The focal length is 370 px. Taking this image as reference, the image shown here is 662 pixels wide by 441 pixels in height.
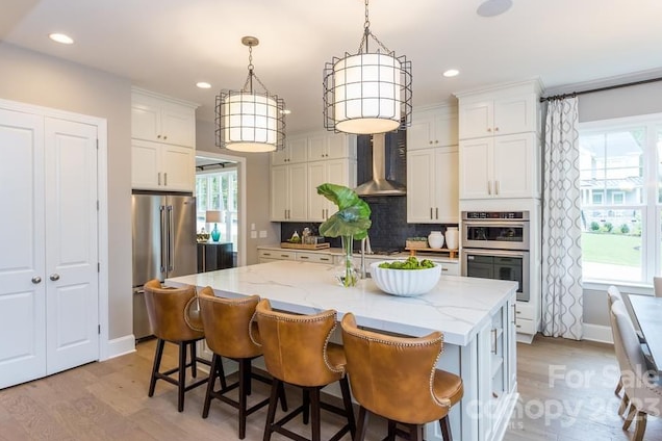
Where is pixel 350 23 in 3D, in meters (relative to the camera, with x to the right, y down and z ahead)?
(0.14, -1.40, 2.62)

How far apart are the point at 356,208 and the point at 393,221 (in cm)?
285

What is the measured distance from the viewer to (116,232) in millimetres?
3621

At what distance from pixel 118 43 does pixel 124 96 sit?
2.83 ft

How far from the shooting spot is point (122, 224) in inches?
145

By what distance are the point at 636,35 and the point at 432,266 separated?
249cm

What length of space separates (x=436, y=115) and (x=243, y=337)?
141 inches

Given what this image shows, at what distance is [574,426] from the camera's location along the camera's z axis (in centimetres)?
238

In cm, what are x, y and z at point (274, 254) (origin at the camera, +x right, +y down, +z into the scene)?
(-88, 52, 575)

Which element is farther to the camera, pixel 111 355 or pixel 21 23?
pixel 111 355

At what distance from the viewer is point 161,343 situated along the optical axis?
2.81 m

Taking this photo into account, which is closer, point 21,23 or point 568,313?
point 21,23

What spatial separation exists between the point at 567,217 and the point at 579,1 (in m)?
2.25

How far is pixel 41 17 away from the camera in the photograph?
8.37 feet

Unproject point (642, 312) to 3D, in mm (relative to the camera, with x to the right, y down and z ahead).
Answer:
(2044, 603, 2427)

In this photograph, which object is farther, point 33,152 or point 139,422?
point 33,152

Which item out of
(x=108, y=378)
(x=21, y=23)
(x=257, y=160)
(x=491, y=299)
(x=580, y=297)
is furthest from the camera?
(x=257, y=160)

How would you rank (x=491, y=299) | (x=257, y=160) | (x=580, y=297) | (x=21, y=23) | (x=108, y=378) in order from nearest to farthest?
1. (x=491, y=299)
2. (x=21, y=23)
3. (x=108, y=378)
4. (x=580, y=297)
5. (x=257, y=160)

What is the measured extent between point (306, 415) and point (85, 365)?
2.28 m

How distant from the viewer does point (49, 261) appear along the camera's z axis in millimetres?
3161

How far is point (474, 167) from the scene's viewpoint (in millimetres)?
4077

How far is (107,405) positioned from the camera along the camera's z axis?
2672 millimetres

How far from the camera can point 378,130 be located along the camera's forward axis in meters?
2.44
